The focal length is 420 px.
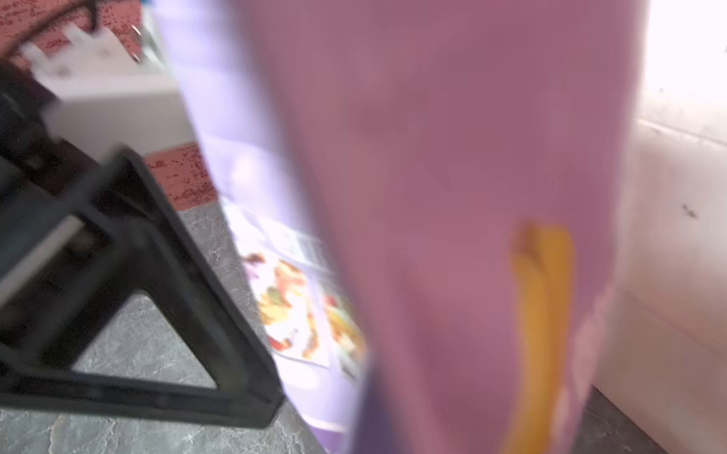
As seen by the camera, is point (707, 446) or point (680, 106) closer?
point (680, 106)

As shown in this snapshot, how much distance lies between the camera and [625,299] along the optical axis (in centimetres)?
17.7

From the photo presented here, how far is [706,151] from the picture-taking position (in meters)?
0.123

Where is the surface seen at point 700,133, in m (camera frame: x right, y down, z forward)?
(0.110, -0.029, 0.124)

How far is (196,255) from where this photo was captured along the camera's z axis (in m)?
0.130

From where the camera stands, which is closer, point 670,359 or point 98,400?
point 98,400

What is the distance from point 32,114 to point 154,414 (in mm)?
73

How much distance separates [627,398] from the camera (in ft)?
0.649

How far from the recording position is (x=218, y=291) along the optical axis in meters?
0.134

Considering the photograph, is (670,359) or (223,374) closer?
(223,374)

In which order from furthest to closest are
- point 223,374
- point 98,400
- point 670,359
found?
point 670,359
point 223,374
point 98,400

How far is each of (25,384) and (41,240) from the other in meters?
0.030

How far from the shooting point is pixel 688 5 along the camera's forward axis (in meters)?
0.118

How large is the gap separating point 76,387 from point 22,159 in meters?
0.051

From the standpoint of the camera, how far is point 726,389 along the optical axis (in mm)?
142

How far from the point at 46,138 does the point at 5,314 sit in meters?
0.041

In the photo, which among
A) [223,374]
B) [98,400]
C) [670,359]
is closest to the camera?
[98,400]

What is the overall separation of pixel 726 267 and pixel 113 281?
0.635 ft

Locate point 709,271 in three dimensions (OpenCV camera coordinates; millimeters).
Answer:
(126, 14, 133)

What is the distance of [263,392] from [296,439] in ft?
0.455

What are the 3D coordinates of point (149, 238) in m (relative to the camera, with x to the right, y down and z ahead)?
(-0.055, 0.004, 0.125)

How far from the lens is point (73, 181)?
12.4 centimetres

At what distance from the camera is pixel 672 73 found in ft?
0.420
